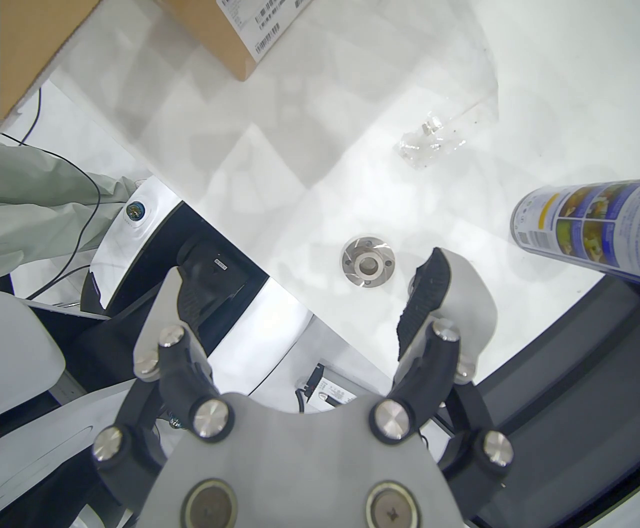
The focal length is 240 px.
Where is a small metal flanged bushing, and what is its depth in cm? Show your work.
Position in the image: (367, 259)
Edges: (341, 262), (395, 262)
Span in pixels = 395 - 341 = 54 px
Real span ≈ 5.8 cm
Distance = focal length × real span / span in pixels = 240 × 5.8 / 54 = 25.8 cm
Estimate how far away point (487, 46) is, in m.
0.207
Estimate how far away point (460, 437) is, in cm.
6.7
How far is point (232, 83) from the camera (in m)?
0.261
